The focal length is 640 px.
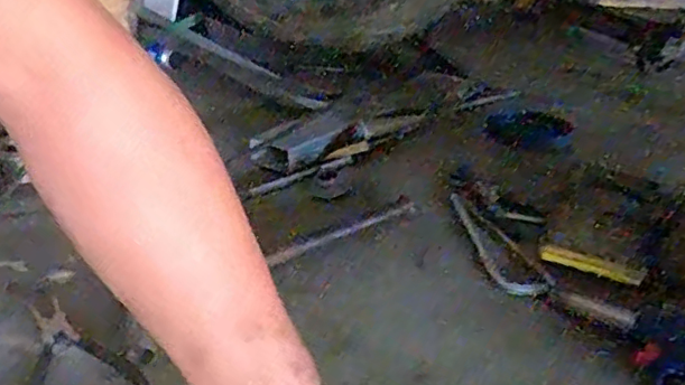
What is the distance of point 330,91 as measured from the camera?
1020 millimetres

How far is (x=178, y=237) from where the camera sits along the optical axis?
0.299m

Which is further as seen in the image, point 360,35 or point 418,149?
point 360,35

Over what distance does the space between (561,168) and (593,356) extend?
276 mm

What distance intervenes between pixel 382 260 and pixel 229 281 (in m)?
0.399

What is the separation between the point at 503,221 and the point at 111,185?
1.766 feet

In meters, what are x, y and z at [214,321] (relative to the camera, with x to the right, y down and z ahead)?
(-0.061, 0.062, 0.301)

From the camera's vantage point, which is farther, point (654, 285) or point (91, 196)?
point (654, 285)

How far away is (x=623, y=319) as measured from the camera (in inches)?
23.40

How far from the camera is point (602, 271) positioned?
64.9cm

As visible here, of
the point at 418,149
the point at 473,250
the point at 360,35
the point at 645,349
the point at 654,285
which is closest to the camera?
the point at 645,349

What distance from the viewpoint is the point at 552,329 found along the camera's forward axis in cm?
60.4

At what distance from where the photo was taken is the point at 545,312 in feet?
2.036

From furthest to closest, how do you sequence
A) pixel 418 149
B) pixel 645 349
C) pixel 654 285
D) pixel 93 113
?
pixel 418 149, pixel 654 285, pixel 645 349, pixel 93 113

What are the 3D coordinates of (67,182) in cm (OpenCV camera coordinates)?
(-13.5, -0.5, 30.1)

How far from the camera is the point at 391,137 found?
0.910 metres

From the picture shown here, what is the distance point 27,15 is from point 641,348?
0.528m

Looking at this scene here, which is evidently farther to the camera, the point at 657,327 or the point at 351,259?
the point at 351,259

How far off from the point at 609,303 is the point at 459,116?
36.9 cm

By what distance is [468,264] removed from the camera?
0.689 metres

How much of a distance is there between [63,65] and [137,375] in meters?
0.334

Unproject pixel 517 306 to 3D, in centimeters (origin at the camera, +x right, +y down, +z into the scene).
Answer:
(16.2, 10.6, 62.9)

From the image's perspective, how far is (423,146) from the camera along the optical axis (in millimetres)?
883
